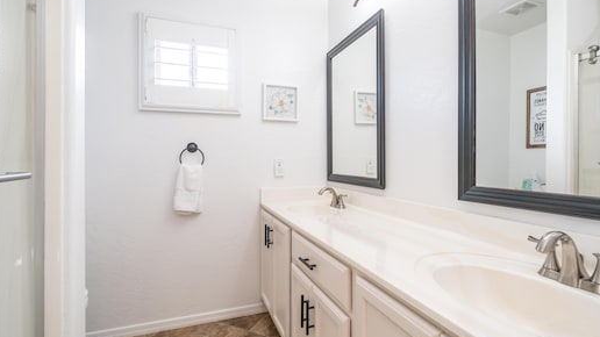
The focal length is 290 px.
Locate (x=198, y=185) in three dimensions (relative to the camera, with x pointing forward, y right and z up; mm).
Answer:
(1886, -645, -110)

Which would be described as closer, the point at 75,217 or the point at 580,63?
the point at 580,63

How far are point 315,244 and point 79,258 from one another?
882 mm

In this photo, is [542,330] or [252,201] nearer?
[542,330]

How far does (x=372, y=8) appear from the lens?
170cm

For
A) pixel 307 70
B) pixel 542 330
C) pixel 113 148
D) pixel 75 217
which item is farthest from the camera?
pixel 307 70

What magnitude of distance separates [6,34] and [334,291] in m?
1.20

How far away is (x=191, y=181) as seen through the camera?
1.87 m

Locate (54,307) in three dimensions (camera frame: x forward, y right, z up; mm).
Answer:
(934, -765, -435)

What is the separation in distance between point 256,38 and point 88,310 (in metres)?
2.03

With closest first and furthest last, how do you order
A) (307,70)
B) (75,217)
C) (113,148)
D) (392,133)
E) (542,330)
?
(542,330) → (75,217) → (392,133) → (113,148) → (307,70)

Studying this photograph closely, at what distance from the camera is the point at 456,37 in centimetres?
115

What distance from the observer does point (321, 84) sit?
2.21 meters

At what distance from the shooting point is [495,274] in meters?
0.80

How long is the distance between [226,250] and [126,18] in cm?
159

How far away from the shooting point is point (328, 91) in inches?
85.5

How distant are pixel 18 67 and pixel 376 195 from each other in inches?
60.2

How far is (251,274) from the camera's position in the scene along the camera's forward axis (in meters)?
2.07

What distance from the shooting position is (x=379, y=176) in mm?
1588

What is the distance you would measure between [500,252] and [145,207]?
6.18ft

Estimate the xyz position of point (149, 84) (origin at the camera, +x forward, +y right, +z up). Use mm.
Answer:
(1854, -928, 520)

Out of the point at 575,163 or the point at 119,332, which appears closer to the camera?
the point at 575,163

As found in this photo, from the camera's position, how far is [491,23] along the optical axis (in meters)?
1.02
